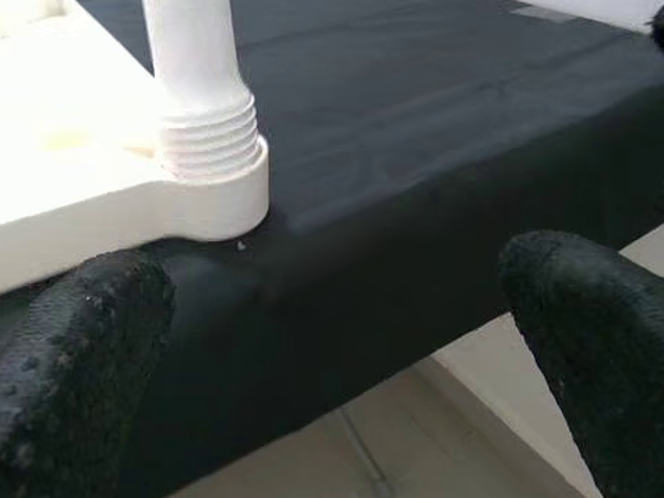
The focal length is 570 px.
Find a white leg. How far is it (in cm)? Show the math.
Location: (208, 141)
Endpoints: (149, 34), (230, 23)
Size in the image = √((230 − 149)² + (34 − 23)²) = 82 px
Real size ≈ 3.3 cm
Distance = focal length × real size ÷ size in the image = 570 × 3.3 ÷ 82 = 22.9 cm
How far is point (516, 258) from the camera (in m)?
0.10
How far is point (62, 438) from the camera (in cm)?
6.3
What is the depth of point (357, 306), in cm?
27.7
